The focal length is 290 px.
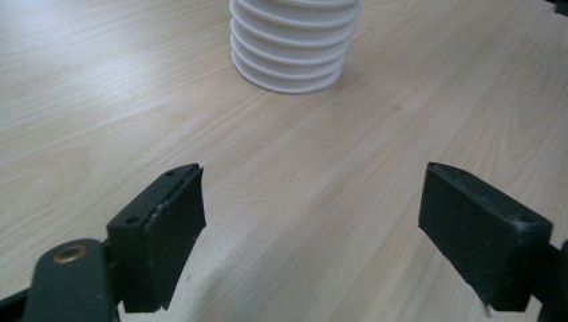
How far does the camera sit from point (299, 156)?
0.560 feet

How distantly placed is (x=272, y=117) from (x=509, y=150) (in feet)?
0.536

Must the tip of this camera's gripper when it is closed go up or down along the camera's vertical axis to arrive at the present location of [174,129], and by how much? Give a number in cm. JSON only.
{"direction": "up", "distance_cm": 2.6}

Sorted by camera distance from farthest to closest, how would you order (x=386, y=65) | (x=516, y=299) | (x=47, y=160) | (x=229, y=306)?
(x=386, y=65), (x=47, y=160), (x=229, y=306), (x=516, y=299)

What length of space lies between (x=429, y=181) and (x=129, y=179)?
0.450 feet

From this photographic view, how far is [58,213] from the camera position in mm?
132

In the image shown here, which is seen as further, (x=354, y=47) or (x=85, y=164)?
(x=354, y=47)

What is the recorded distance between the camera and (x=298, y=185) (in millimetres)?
158

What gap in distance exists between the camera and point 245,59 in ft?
0.649

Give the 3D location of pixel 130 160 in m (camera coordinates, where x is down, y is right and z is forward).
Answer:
(-0.001, -0.082, 0.155)

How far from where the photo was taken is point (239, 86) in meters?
0.204

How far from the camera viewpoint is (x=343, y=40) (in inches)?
7.53

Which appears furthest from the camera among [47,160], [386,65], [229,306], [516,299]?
[386,65]

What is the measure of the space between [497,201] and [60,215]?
0.166 meters

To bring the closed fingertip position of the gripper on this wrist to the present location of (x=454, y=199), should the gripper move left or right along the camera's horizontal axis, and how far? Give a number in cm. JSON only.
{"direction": "right", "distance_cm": 3.7}

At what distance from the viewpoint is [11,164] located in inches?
5.69

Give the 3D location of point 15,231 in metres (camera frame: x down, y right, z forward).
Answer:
(0.030, -0.116, 0.125)

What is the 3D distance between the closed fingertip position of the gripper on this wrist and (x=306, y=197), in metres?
0.042

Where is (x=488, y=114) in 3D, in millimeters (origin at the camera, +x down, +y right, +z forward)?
(-35, 156, 220)

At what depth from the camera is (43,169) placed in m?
0.145

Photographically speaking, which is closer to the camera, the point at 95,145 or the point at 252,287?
the point at 252,287

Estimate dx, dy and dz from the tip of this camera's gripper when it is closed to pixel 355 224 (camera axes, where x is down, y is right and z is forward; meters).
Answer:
(0.025, 0.027, 0.034)

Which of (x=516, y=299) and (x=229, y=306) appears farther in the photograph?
(x=229, y=306)

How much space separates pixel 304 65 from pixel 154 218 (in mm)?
148

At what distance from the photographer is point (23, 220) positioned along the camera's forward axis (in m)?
0.128

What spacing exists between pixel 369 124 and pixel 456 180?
11.9cm

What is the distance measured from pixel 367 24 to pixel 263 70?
15.7 cm
